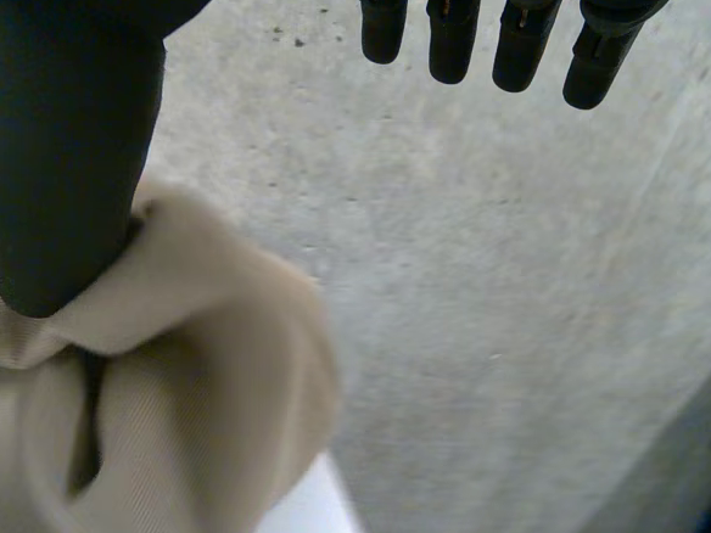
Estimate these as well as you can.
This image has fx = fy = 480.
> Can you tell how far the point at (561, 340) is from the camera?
It's roughly 0.737 meters from the lens.
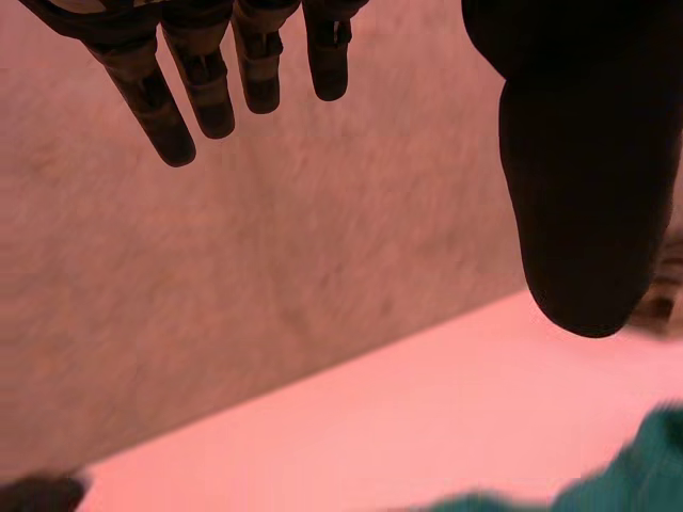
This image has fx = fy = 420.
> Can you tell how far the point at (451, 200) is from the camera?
It's roughly 0.859 meters from the lens.
